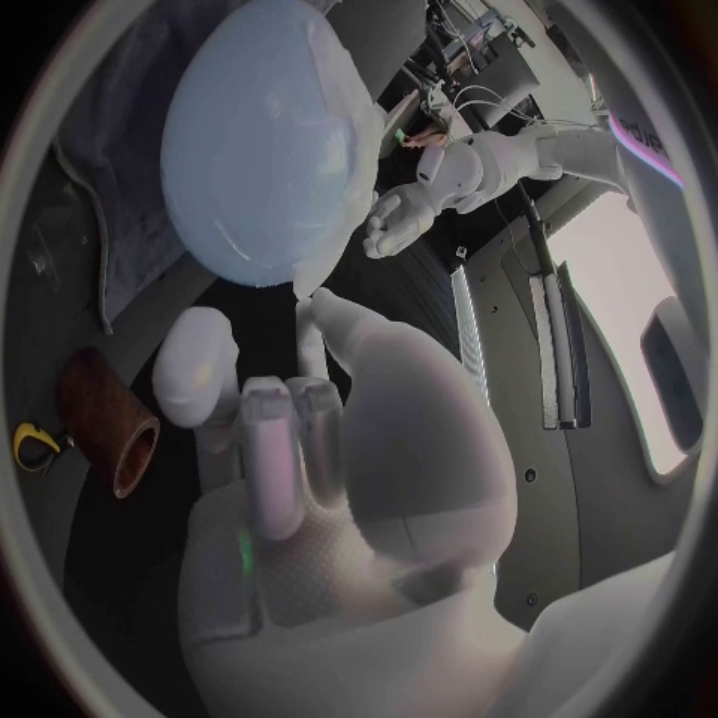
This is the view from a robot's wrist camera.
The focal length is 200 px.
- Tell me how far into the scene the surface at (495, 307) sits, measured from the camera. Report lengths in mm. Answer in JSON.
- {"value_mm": 1742}
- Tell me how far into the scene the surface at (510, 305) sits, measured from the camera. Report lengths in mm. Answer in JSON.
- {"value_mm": 1585}
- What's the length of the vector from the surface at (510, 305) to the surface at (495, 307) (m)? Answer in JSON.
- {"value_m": 0.172}
